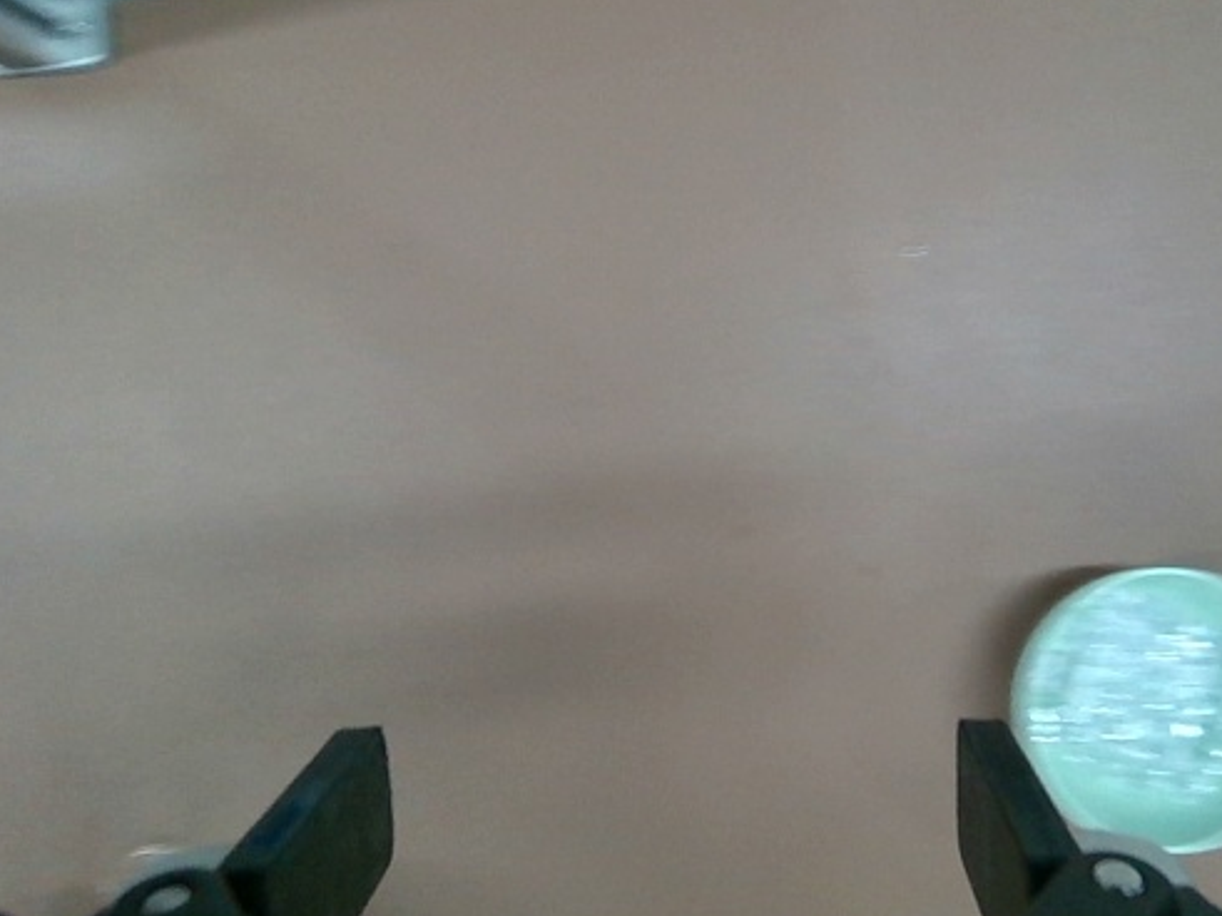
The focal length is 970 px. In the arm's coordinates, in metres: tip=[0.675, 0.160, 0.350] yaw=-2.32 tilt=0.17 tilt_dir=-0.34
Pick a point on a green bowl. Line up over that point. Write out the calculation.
Green bowl: pixel (1166, 685)
Spot straight below the gripper: (758, 529)
Offset right in the picture ≈ 0.204 m
Offset up in the picture ≈ -0.078 m
Picture right, in the arm's axes = (cos(yaw), sin(yaw)) = (cos(-2.32), sin(-2.32)) = (-0.681, -0.732)
Picture up, in the arm's axes = (-sin(yaw), cos(yaw)) = (0.732, -0.681)
Move = offset right · picture right + offset up · picture up = 0.204 · (-0.681, -0.732) + (-0.078) · (0.732, -0.681) = (-0.196, -0.096) m
Goal = tip + move = (0.675, 0.160) + (-0.196, -0.096) = (0.479, 0.064) m
Length of the move = √((-0.196)² + (-0.096)²) = 0.218 m
Lined up before moving (within 0.02 m)? 0.218 ≥ 0.02, so no
